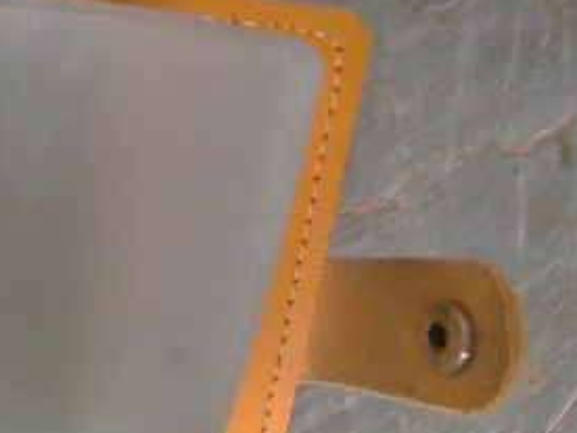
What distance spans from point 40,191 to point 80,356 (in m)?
0.03

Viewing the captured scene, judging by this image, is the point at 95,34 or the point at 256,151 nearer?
the point at 95,34

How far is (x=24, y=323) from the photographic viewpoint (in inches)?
4.00

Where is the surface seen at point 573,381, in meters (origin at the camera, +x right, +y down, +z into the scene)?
(0.082, 0.048, 0.253)

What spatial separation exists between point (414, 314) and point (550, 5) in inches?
3.68

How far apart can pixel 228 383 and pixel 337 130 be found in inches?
1.81

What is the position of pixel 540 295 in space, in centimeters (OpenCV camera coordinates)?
(6.3, 2.0, 22.2)

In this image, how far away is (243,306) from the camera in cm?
13.3

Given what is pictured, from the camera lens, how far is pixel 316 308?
0.466 feet

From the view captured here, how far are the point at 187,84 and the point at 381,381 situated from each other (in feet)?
0.18

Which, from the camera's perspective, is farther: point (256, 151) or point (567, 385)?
point (567, 385)

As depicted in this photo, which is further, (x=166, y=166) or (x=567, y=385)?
(x=567, y=385)

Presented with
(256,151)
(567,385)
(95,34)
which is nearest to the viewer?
(95,34)

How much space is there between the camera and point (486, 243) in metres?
0.20

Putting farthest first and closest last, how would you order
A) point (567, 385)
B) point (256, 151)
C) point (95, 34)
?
point (567, 385), point (256, 151), point (95, 34)

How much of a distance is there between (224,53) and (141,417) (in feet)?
0.18

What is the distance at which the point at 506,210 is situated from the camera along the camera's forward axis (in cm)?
19.8

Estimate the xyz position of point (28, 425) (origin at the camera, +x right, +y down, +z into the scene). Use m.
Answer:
(-0.035, 0.028, 0.106)

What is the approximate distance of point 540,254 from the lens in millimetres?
215

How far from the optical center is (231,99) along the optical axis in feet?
0.40

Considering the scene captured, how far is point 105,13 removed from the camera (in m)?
0.10

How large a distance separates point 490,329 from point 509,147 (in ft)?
0.27

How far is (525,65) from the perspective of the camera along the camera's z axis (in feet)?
0.61
